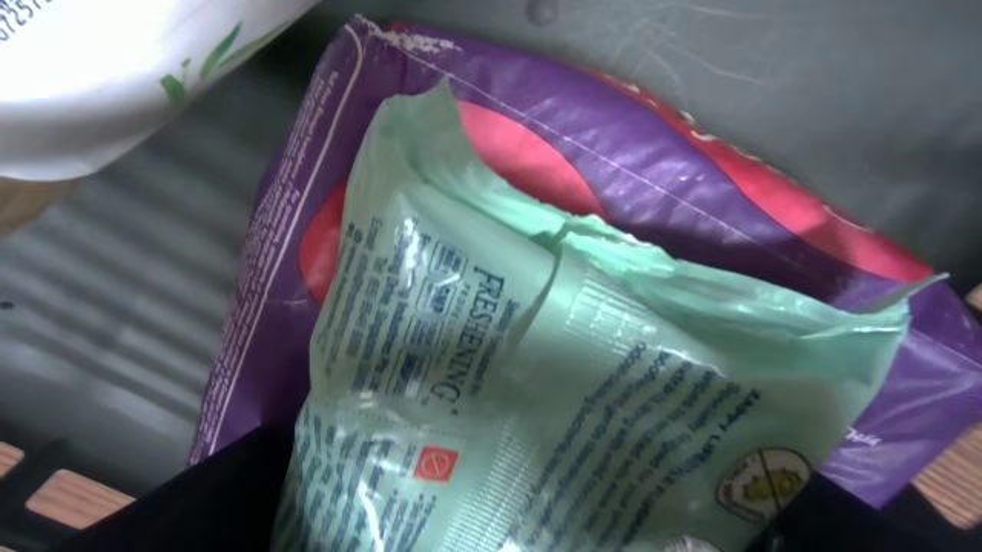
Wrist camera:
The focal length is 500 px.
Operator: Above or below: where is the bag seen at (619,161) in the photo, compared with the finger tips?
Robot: above
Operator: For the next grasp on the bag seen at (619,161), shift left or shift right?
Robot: right
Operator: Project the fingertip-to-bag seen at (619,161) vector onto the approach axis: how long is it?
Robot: about 12 mm
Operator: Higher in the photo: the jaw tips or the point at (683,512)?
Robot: the jaw tips
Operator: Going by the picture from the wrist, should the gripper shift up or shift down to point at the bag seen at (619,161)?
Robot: up
